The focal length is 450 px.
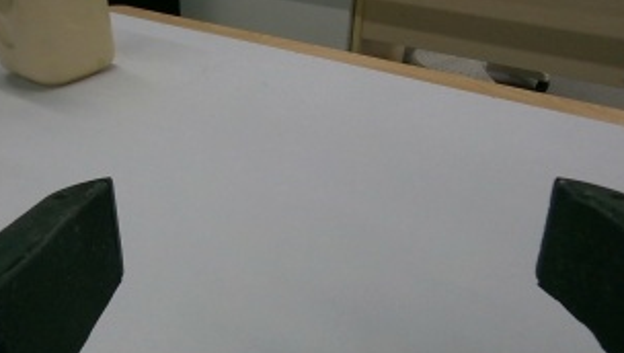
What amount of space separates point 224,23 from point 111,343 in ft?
5.644

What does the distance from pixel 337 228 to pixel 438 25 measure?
134.7 centimetres

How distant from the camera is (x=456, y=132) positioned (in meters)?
0.341

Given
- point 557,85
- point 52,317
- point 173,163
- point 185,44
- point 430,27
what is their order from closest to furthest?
point 52,317 < point 173,163 < point 185,44 < point 430,27 < point 557,85

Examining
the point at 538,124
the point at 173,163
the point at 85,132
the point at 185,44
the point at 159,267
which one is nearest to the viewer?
the point at 159,267

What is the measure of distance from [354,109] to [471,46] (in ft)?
3.949

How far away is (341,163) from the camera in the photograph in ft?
0.967

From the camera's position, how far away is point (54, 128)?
31.5 centimetres

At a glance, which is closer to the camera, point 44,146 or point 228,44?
point 44,146

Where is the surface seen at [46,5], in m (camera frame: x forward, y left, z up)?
(0.338, 0.211, 0.136)

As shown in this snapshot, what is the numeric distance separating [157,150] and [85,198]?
225mm

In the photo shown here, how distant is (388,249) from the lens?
0.228 metres

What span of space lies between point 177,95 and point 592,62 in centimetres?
130.4

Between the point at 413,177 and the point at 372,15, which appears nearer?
the point at 413,177

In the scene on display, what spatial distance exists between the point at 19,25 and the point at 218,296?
300mm

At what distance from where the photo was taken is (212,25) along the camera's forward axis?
606mm

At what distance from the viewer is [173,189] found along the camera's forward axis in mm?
259

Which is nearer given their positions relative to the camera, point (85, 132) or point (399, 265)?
point (399, 265)

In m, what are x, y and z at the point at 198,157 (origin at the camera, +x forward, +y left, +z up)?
(0.291, 0.075, 0.013)

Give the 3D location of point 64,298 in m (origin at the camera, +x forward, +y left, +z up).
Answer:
(0.072, 0.041, -0.020)

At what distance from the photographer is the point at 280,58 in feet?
1.514

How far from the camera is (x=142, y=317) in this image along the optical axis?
183 mm

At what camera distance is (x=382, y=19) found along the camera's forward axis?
149.6 cm
